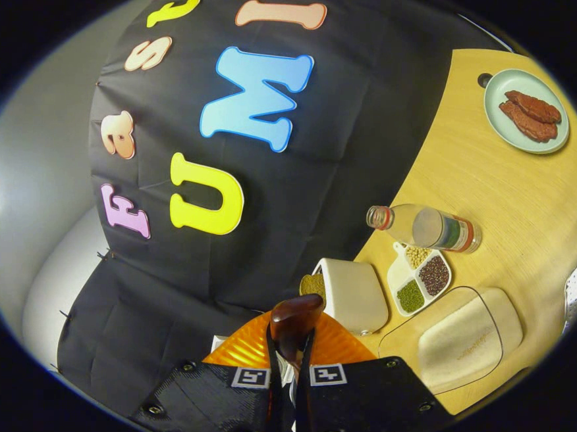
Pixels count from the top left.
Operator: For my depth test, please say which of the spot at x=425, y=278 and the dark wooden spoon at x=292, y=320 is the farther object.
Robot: spot at x=425, y=278
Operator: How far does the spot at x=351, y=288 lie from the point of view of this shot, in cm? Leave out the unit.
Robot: 46.0
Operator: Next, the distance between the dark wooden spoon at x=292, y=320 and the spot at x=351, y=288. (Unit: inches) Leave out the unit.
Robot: 16.3
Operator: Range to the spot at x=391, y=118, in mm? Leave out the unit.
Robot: 482
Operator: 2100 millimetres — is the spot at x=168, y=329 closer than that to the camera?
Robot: Yes
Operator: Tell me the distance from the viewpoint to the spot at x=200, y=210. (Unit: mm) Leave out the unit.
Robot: 740
